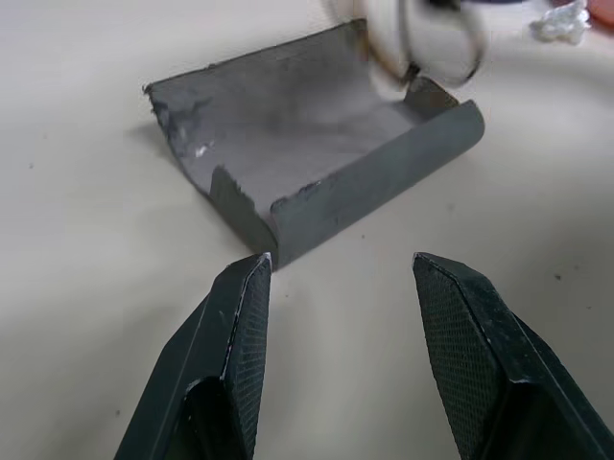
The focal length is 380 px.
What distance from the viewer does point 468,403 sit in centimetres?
7.1

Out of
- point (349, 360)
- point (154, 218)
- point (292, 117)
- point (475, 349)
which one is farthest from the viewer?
point (292, 117)

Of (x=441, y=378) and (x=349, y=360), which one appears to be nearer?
(x=441, y=378)

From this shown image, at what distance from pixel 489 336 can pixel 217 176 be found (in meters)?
0.13

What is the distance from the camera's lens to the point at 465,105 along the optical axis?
20.6 cm

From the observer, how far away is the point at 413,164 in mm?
191

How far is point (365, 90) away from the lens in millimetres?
253

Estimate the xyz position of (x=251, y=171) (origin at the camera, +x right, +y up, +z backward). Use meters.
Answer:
(-0.029, 0.032, -0.199)

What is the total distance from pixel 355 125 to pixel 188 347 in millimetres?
194

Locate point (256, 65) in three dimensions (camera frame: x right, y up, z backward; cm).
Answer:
(-2.8, 9.2, -20.9)

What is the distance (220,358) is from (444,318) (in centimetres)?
4.9

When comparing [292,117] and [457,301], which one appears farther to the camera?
[292,117]

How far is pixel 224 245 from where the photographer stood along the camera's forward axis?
0.556 feet

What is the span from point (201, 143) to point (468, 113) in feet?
0.48

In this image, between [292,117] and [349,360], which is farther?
[292,117]

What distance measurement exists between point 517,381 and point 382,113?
0.683 ft

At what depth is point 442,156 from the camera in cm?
20.4

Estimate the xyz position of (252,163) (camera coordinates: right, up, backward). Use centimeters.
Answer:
(-2.9, 3.6, -20.2)

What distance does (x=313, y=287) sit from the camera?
15.9 centimetres

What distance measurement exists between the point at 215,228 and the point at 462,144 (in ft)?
0.47

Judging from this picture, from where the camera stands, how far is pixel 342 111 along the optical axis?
238 millimetres

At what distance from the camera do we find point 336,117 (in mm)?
234

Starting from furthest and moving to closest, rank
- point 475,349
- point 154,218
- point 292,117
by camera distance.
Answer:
point 292,117, point 154,218, point 475,349
